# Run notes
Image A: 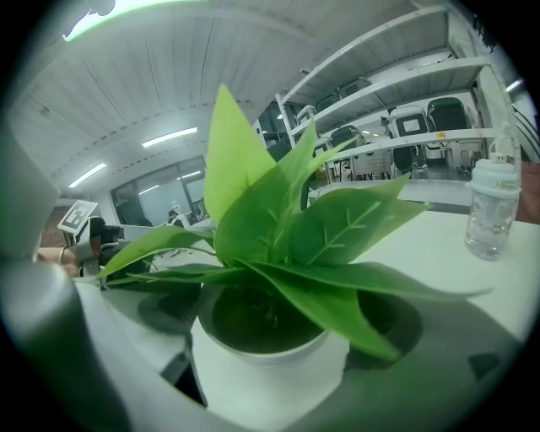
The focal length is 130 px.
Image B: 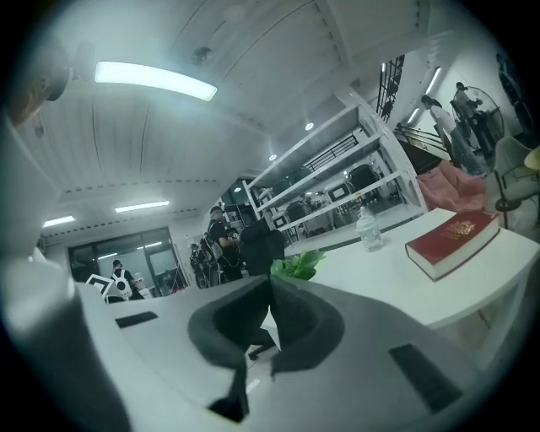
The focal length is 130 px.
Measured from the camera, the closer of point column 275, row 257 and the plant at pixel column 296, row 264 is the plant at pixel column 296, row 264.
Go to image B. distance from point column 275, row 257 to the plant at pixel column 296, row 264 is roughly 0.64 m
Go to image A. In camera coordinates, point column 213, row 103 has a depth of 1.99 m.
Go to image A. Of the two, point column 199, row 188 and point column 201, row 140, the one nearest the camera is point column 201, row 140.
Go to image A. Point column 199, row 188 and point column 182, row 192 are 0.57 m apart.
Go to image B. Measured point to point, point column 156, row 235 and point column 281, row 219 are 4.11 m apart.
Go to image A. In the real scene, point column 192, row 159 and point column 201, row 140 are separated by 0.76 m, point to point.
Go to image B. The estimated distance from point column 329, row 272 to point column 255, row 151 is 2.67 m.
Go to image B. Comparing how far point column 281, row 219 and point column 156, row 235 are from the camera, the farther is point column 156, row 235.
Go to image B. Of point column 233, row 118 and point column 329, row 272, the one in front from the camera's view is point column 329, row 272.
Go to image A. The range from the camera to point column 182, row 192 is 3.64 m.
